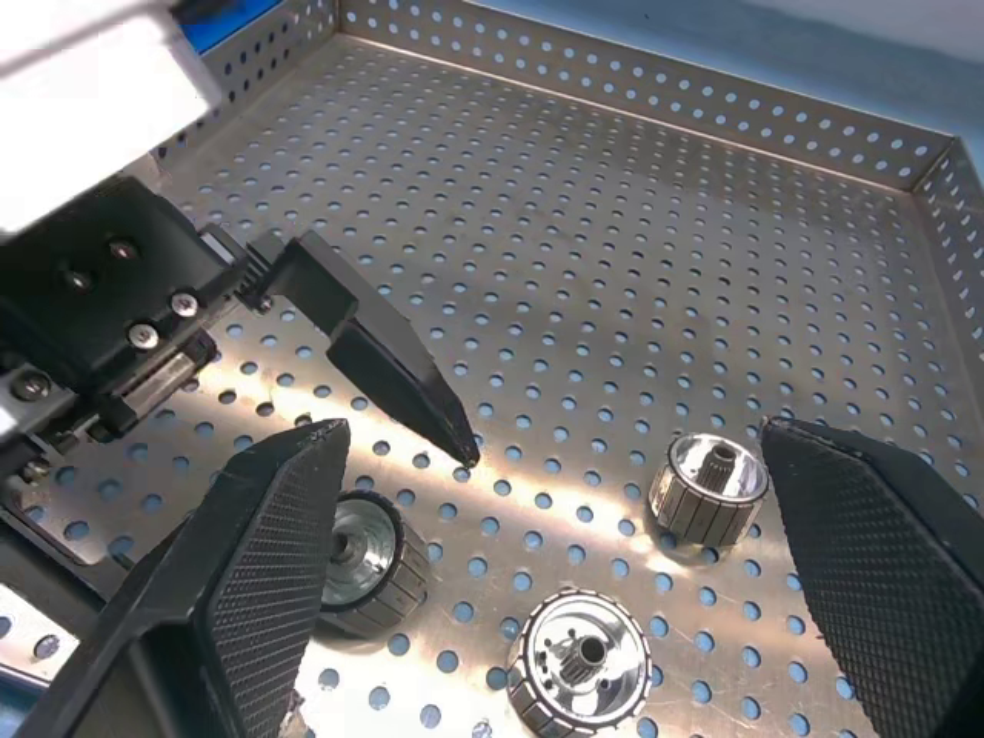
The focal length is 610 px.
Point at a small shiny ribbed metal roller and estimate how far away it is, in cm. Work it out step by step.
Position in the image: (709, 491)
Opposite edges: (685, 538), (731, 442)
Size in the image = √((731 - 685)² + (538 - 442)²) = 106 px
True size ≈ 4.2 cm
Distance = focal length · true size / size in the image = 610 · 4.2 / 106 = 24.2 cm
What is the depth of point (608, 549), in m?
0.232
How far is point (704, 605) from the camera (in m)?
0.223
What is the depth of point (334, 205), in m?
0.342
